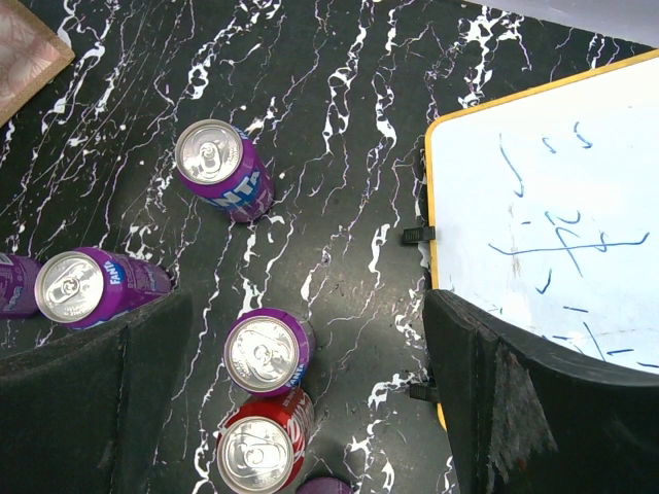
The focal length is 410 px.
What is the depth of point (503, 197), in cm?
35.0
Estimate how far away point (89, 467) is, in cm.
8.1
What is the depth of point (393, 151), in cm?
43.0
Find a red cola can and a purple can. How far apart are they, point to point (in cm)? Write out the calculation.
Red cola can: pixel (264, 437), depth: about 28.1 cm
Purple can: pixel (220, 167), depth: about 31.5 cm
Difference in the image plane: about 20.0 cm
Depth difference = 31.5 - 28.1 = 3.4 cm
Distance = sqrt(difference in the image plane^2 + depth difference^2) = sqrt(20.0^2 + 3.4^2) = 20.3 cm
